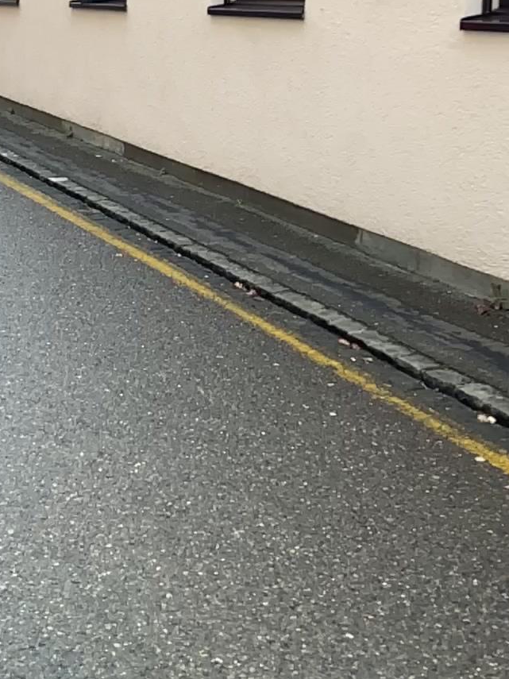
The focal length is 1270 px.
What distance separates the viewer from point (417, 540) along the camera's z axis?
3.58 metres

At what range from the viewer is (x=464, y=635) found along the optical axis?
122 inches

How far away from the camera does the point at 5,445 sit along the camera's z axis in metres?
4.03

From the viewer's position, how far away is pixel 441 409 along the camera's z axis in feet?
15.1

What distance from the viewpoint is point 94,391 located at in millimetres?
4573

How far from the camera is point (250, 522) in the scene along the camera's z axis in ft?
11.9

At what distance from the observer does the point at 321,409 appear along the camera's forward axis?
4.56 metres
